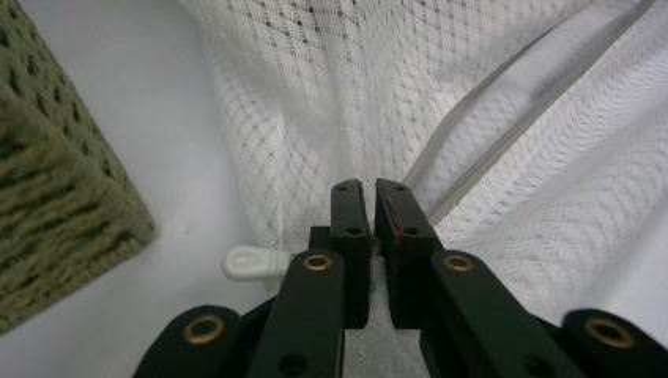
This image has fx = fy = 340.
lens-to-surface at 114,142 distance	156 mm
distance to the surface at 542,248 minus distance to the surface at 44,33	-36 mm
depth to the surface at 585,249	155 mm
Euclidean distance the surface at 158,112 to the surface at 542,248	190 mm
